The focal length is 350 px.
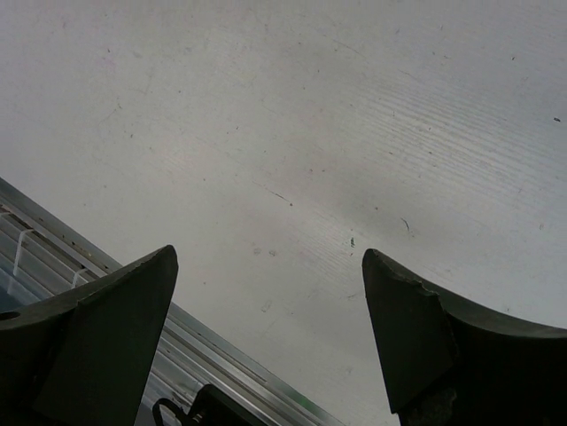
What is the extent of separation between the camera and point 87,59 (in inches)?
14.19

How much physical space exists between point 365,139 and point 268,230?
114 mm

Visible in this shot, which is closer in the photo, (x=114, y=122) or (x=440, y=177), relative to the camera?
(x=440, y=177)

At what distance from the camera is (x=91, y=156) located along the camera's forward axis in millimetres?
375

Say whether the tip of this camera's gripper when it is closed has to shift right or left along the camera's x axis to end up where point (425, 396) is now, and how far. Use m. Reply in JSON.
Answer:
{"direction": "right", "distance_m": 0.043}

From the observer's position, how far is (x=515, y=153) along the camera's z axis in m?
0.243

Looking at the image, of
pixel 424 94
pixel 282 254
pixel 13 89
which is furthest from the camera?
pixel 13 89

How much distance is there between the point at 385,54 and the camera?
0.263 meters

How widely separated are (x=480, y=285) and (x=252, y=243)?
0.625 ft

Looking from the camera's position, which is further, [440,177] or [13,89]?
[13,89]

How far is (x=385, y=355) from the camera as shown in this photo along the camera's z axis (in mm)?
120

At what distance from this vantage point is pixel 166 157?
1.122 feet

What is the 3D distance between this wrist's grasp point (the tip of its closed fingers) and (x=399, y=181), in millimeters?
162

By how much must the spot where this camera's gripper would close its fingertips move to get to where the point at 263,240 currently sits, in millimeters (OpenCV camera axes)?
(-12, 4, 168)

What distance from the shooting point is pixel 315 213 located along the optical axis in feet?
0.976

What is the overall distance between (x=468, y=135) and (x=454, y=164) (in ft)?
0.075

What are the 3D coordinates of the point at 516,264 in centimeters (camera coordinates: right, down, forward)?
(17.0, 3.3, 25.1)

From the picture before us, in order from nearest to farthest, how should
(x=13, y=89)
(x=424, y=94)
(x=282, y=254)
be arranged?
(x=424, y=94) < (x=282, y=254) < (x=13, y=89)

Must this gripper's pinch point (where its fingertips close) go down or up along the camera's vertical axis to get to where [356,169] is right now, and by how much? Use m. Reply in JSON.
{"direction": "up", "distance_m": 0.056}

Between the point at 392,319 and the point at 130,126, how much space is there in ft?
1.086

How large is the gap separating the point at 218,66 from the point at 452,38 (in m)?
0.191

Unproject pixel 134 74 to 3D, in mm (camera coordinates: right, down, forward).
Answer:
(-149, -143, 343)

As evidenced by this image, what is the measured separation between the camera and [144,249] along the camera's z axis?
36.6cm

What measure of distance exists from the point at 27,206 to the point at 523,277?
522 mm

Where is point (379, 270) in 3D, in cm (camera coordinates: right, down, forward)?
(3.6, 1.9, 12.9)

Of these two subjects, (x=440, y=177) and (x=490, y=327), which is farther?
(x=440, y=177)

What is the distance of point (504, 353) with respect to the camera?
5.8 centimetres
